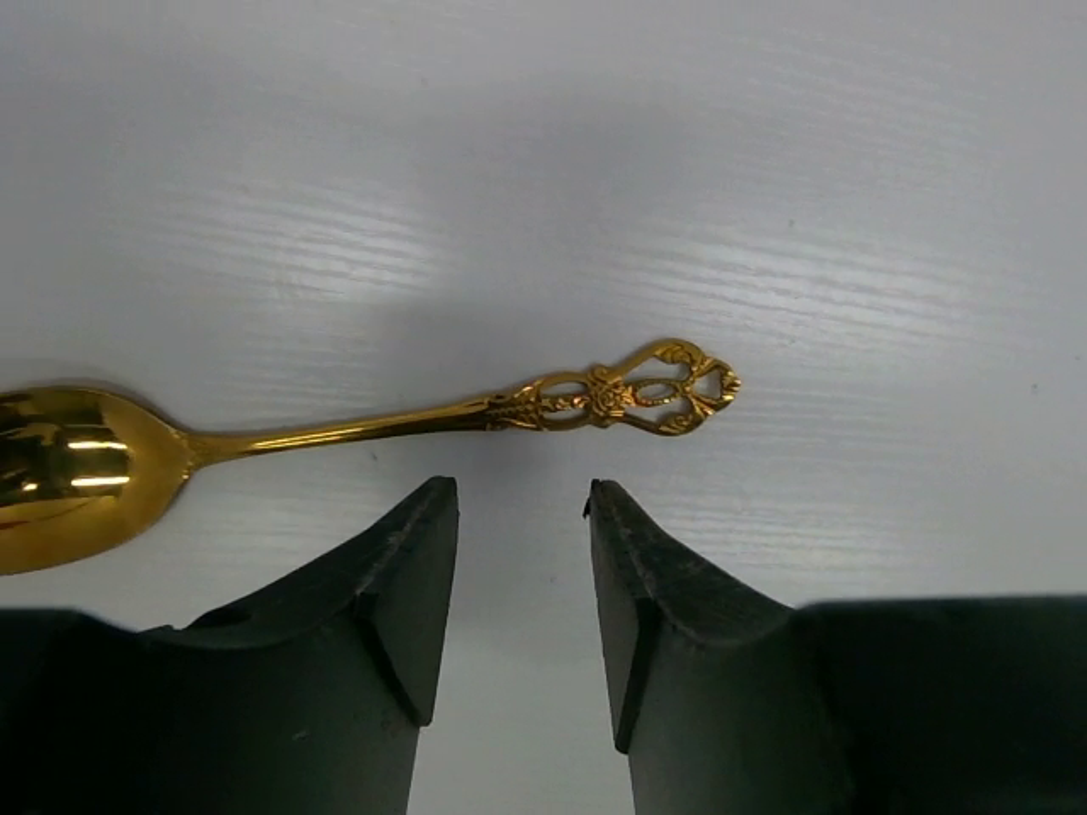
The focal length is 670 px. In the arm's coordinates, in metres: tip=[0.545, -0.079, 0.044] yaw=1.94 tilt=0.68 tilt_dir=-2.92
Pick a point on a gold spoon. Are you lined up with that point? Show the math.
Gold spoon: pixel (92, 466)
Spot straight below the gripper: (515, 459)
Offset right in the image ≈ -0.096 m
Offset up in the image ≈ 0.006 m
Image right, in the arm's axes = (cos(yaw), sin(yaw)) = (cos(1.94), sin(1.94)) = (-0.361, 0.933)
Image up, in the arm's axes = (-sin(yaw), cos(yaw)) = (-0.933, -0.361)
Move = offset right × image right + offset up × image up = -0.096 × (-0.361, 0.933) + 0.006 × (-0.933, -0.361) = (0.029, -0.092) m
New position = tip + move = (0.545, -0.079) + (0.029, -0.092) = (0.574, -0.171) m
Length of the move = √(0.029² + (-0.092)²) = 0.096 m
Lined up (within 0.02 m)? 0.096 ≥ 0.02, so no
